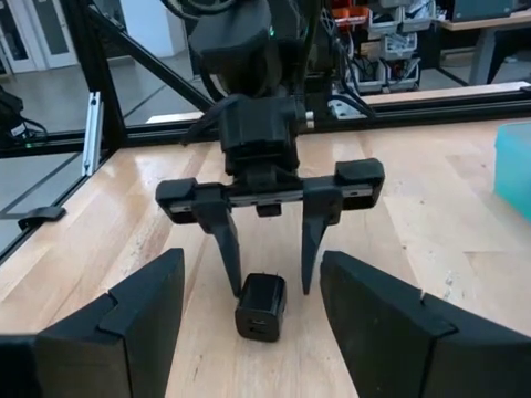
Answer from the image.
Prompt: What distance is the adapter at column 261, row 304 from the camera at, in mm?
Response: That's 254 mm.

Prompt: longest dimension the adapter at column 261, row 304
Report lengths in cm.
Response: About 4.8 cm.

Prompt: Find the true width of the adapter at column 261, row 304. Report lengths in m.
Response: Approximately 0.032 m.

